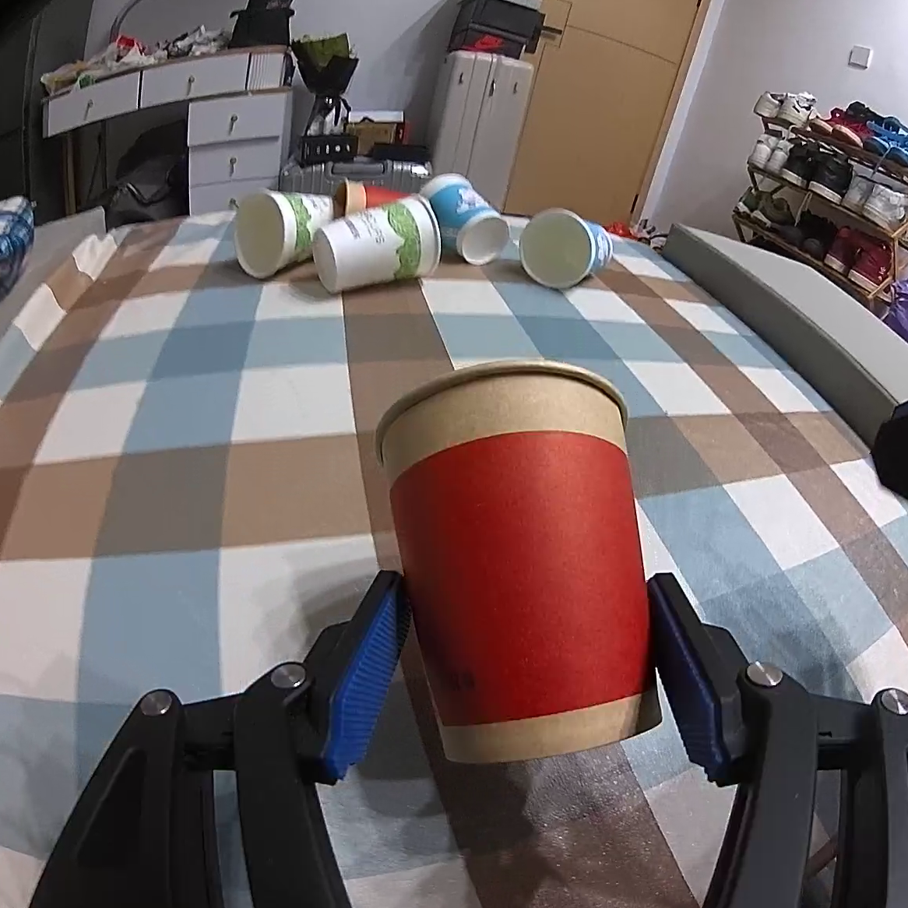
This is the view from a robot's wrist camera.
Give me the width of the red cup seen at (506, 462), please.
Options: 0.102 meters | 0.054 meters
0.054 meters
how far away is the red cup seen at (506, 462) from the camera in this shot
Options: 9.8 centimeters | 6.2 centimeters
9.8 centimeters
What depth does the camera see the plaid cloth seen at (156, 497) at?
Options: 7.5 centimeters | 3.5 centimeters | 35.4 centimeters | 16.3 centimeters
16.3 centimeters
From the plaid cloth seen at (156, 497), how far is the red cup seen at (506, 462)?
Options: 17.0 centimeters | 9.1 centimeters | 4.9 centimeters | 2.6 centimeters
17.0 centimeters
